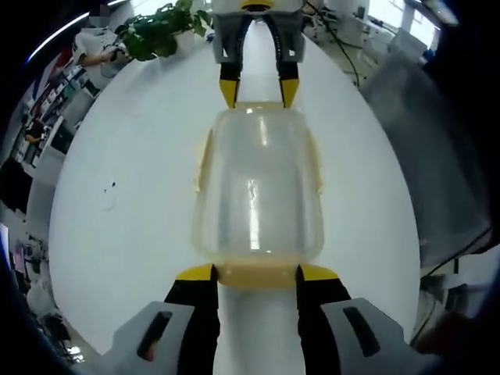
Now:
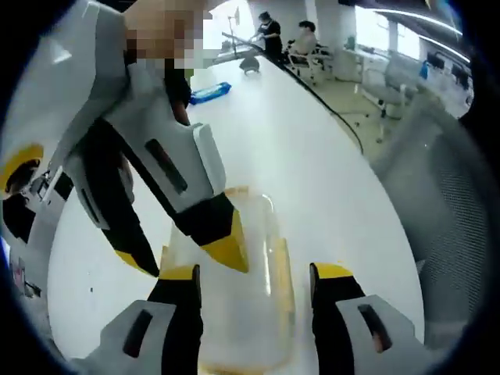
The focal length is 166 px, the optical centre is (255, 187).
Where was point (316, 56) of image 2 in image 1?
[322, 18]
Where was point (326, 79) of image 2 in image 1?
[330, 40]
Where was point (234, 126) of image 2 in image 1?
[256, 55]
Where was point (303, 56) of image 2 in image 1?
[309, 16]
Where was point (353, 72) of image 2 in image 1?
[358, 38]
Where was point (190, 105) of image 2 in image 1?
[209, 42]
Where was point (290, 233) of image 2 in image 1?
[305, 108]
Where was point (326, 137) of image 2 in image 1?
[327, 68]
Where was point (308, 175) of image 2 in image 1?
[314, 84]
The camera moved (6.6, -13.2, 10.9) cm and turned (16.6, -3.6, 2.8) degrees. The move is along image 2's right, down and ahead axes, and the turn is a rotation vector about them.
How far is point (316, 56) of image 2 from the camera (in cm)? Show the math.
In image 1: (322, 18)
Lens distortion: too large to triangulate
Depth by eye ≈ 232.1 cm
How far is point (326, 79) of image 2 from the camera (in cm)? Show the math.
In image 1: (330, 40)
Lens distortion: too large to triangulate
Depth by eye ≈ 257.0 cm
